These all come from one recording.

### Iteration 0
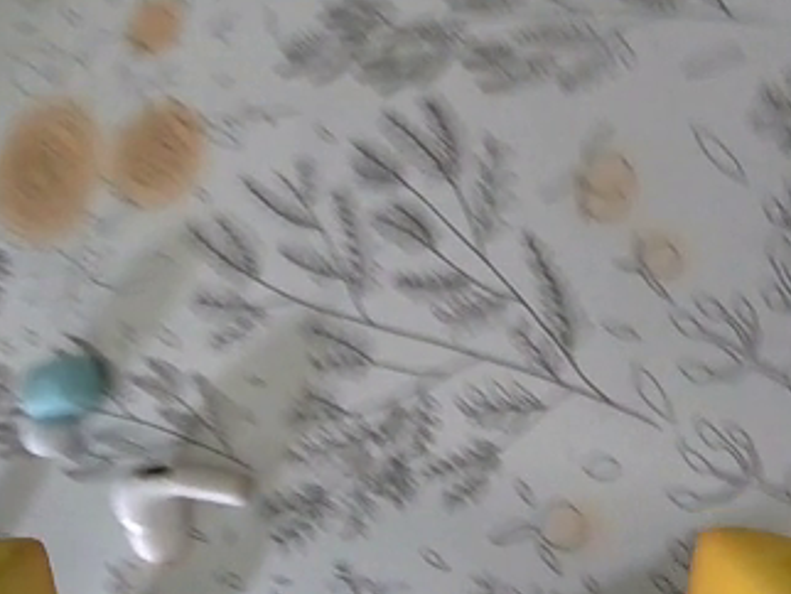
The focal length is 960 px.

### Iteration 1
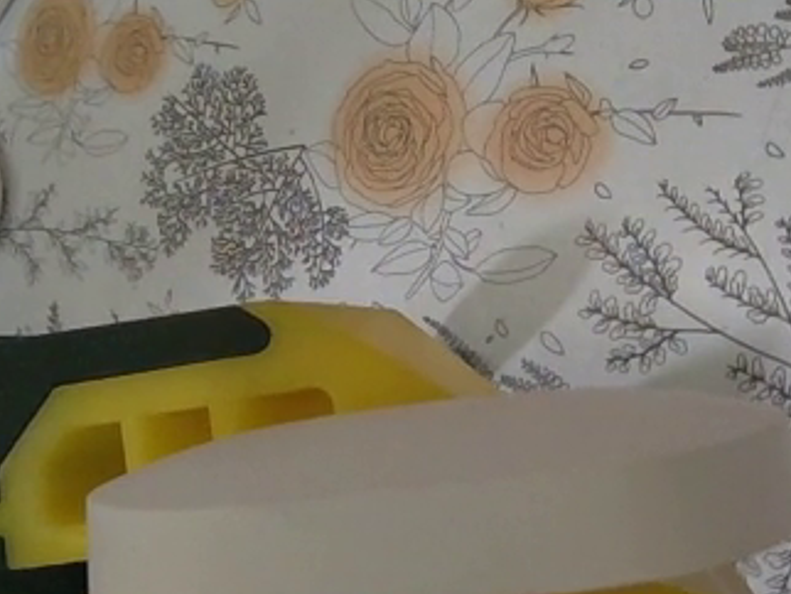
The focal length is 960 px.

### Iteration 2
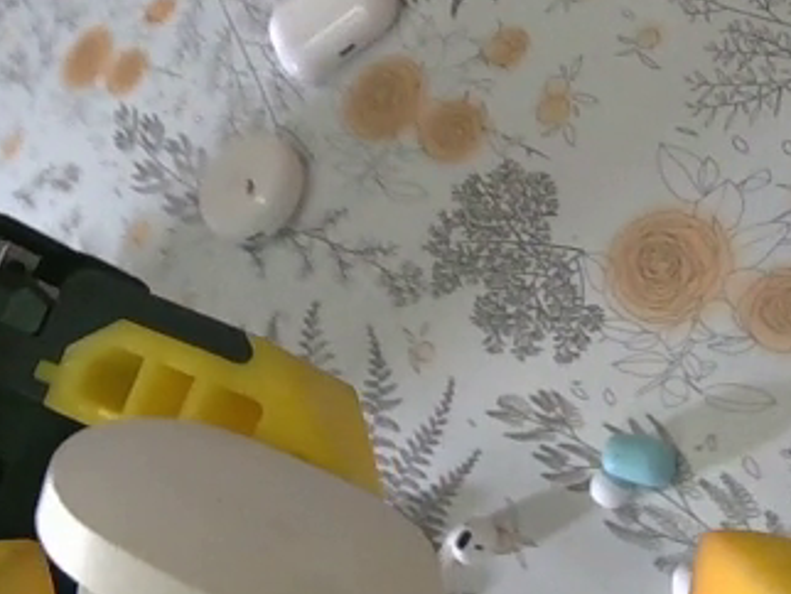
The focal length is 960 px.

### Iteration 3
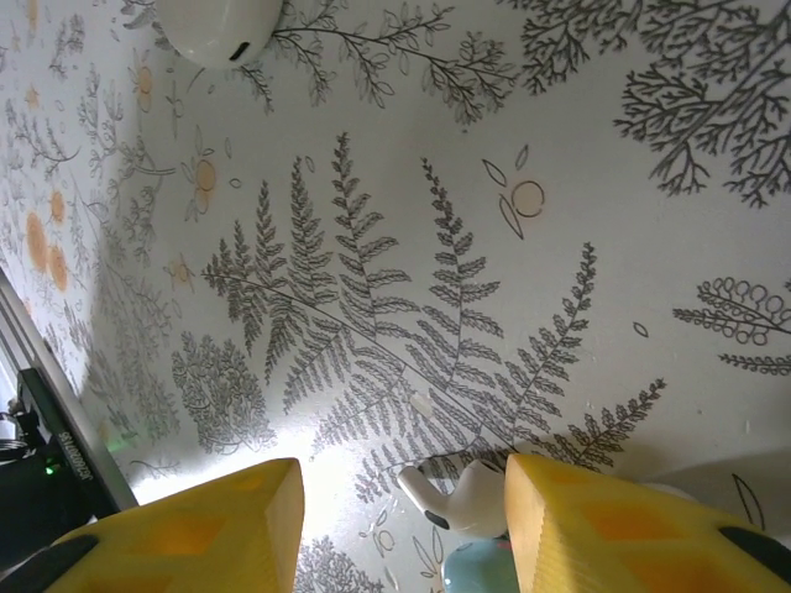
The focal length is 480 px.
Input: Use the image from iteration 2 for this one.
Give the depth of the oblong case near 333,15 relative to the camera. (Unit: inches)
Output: 16
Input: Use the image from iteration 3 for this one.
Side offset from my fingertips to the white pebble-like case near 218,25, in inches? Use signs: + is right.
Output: -2
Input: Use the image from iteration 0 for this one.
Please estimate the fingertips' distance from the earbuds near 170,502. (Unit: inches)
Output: 5
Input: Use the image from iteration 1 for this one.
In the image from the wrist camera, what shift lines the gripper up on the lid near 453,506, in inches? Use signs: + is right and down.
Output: [0, -1]
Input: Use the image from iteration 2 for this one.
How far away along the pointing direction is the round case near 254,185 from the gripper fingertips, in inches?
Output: 12
